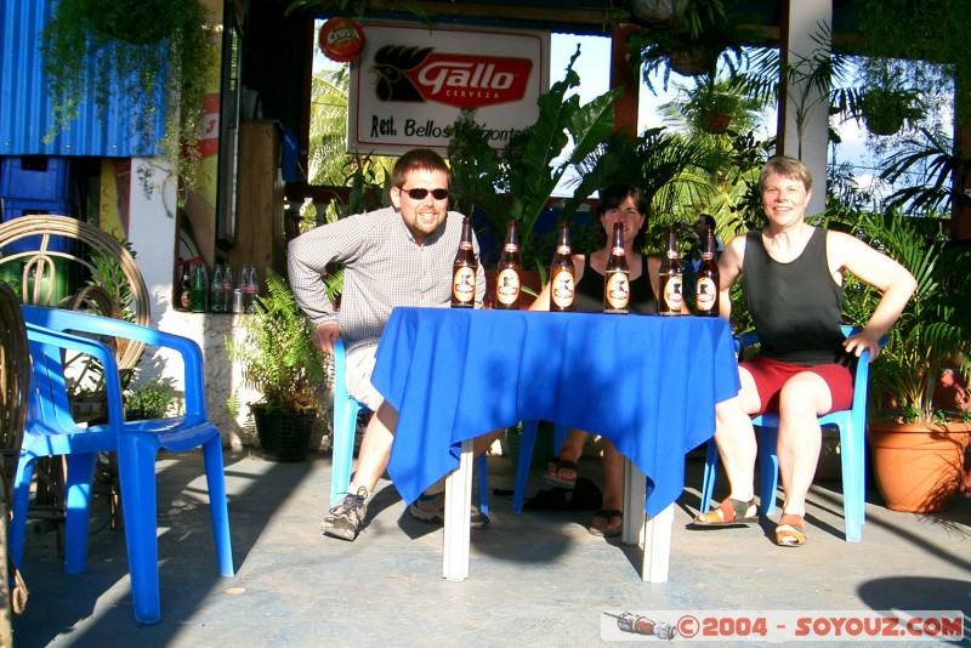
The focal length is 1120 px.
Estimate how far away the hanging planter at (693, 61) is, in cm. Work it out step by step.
Edges: (668, 63), (718, 57)
Physical span ≈ 37.3 cm
Span in the image = sqrt((718 - 668)^2 + (63 - 57)^2) = 50 px
Depth = focal length * physical span / span in the image = 1120 * 37.3 / 50 = 835.5 cm
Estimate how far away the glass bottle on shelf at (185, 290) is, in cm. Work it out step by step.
Edges: (184, 263), (184, 311)
Physical span ≈ 29.0 cm
Span in the image = 311 - 263 = 48 px
Depth = focal length * physical span / span in the image = 1120 * 29.0 / 48 = 676.7 cm
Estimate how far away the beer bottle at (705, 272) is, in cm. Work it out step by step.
Edges: (709, 228), (706, 316)
Physical span ≈ 32.9 cm
Span in the image = sqrt((709 - 706)^2 + (316 - 228)^2) = 88 px
Depth = focal length * physical span / span in the image = 1120 * 32.9 / 88 = 418.7 cm
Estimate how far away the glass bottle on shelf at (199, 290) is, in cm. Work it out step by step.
Edges: (200, 263), (198, 312)
Physical span ≈ 30.2 cm
Span in the image = sqrt((200 - 198)^2 + (312 - 263)^2) = 49 px
Depth = focal length * physical span / span in the image = 1120 * 30.2 / 49 = 690.3 cm
